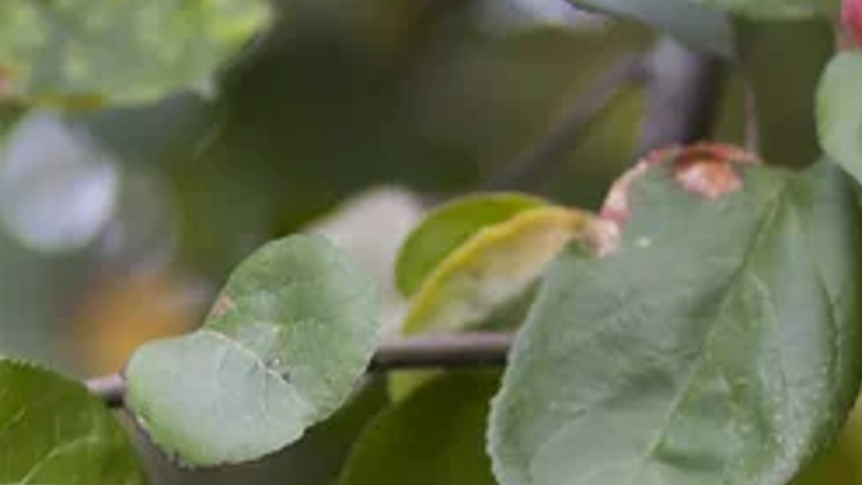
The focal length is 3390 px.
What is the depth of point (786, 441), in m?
0.598
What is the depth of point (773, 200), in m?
0.632
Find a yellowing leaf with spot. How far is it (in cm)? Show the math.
Position in the image: (490, 280)
Opposite edges: (392, 378), (584, 211)
Apparent span = √((584 − 392)² + (378 − 211)²) = 254 px
Real span ≈ 5.2 cm
Depth = focal length × real span / apparent span = 3390 × 5.2 / 254 = 69.4 cm
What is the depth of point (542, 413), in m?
0.612
